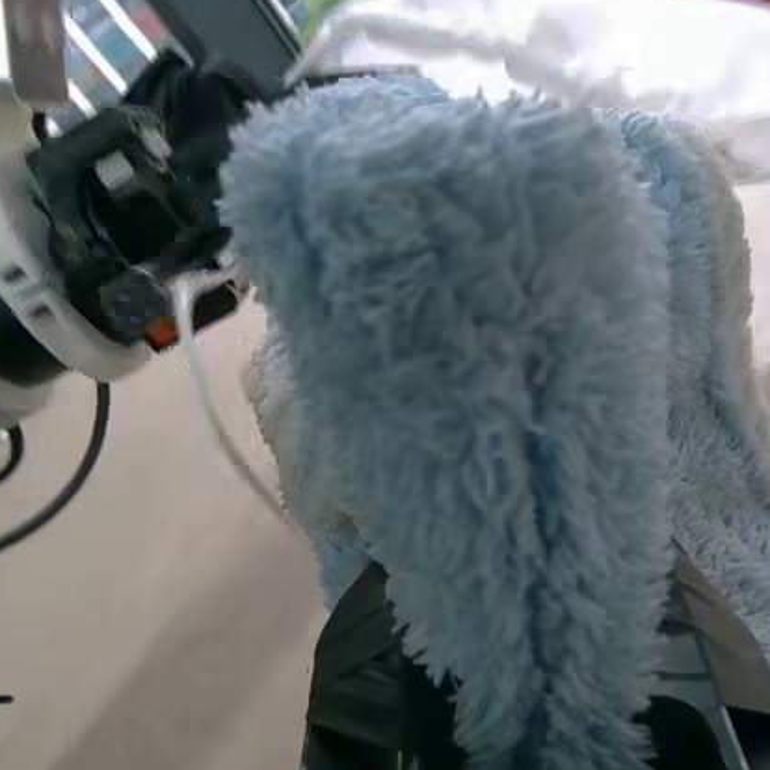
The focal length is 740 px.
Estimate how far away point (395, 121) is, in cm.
5.6
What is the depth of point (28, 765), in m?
0.353
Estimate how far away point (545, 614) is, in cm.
5.8
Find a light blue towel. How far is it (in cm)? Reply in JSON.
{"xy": [404, 410], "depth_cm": 5.6}
